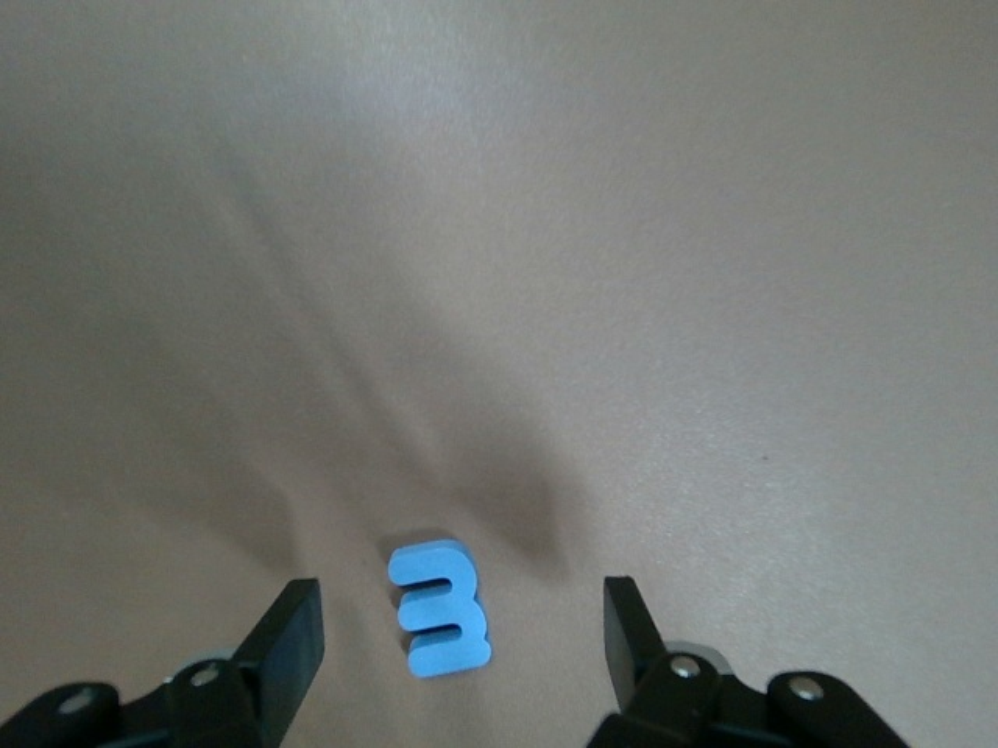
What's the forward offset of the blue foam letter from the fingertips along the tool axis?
0.007 m in the pointing direction.
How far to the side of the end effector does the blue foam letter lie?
0.007 m to the left to line up with the blue foam letter.
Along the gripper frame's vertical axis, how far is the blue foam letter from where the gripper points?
You need 0.007 m down.
